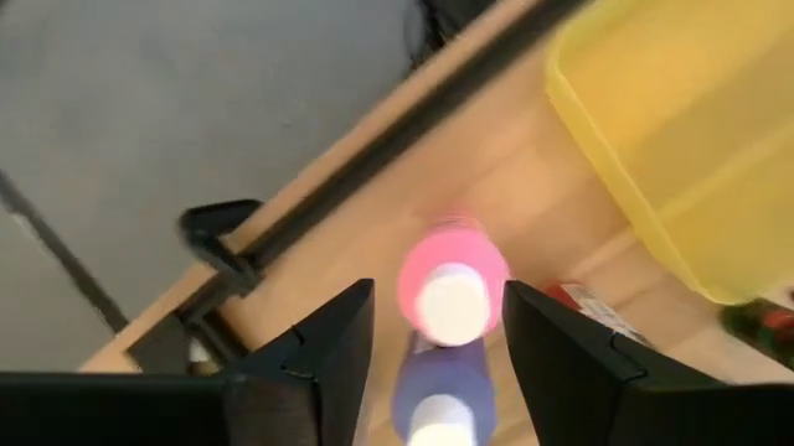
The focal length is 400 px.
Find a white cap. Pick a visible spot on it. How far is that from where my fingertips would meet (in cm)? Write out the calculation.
Where the fingertips would meet: pixel (438, 297), depth ≈ 11.0 cm
White cap: pixel (453, 305), depth ≈ 14.9 cm
Ahead = object depth − fingertip depth = 14.9 − 11.0 = 3.9 cm
Right of the fingertips ≈ 0.9 cm
Down from the fingertips ≈ 1.0 cm
Straight-line distance = √(ahead² + right² + down²) = √(3.9² + 0.9² + 1.0²) = 4.1 cm
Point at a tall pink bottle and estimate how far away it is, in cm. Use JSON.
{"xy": [453, 273], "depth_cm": 15.3}
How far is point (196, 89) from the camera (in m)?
1.172
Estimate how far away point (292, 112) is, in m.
1.149
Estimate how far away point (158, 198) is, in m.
1.232
